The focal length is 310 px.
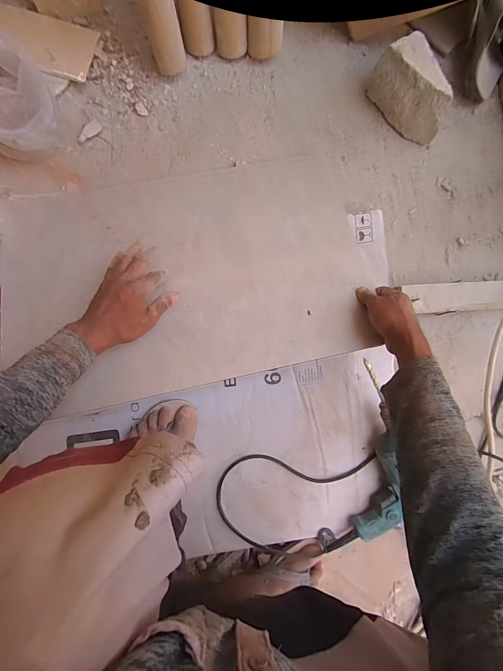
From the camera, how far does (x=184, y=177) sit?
58.3cm

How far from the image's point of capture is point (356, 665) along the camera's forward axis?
0.285m

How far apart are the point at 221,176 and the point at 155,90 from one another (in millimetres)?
208

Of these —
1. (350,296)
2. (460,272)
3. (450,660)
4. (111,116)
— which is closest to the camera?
(450,660)

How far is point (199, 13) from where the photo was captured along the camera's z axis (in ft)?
1.781

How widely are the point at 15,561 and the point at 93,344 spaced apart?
0.915 ft

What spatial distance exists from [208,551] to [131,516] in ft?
1.687

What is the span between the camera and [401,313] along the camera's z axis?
419 millimetres

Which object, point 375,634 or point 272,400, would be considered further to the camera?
point 272,400

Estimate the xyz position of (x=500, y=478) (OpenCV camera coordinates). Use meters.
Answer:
(0.539, 0.310, 0.667)

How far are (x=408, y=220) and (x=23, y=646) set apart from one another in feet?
2.442

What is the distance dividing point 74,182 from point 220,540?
0.720 meters

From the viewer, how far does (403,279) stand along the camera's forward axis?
0.621 m

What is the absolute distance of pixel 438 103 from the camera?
0.551m

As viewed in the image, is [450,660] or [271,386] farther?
[271,386]

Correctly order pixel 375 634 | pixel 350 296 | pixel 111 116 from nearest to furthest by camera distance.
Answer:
pixel 375 634
pixel 350 296
pixel 111 116

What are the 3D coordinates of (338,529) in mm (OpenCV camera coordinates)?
(168, 374, 594)

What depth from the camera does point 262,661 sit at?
19.0cm

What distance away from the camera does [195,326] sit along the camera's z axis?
487 millimetres

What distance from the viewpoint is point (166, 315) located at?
1.580ft

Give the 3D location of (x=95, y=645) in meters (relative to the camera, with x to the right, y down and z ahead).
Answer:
(-0.072, 0.144, 0.143)

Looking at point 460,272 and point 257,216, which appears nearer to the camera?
point 257,216

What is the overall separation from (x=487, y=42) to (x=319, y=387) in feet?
2.411
